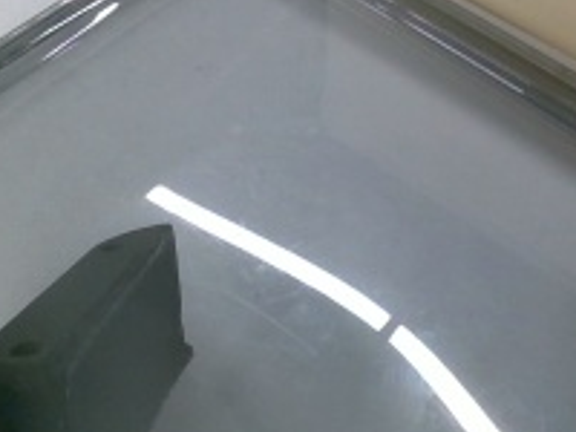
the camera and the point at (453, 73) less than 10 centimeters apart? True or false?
False.
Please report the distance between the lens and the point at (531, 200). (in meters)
0.116
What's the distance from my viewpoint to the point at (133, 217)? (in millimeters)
128
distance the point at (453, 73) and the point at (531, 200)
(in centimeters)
3.5
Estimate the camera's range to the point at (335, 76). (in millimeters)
138
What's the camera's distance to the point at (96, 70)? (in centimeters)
15.0
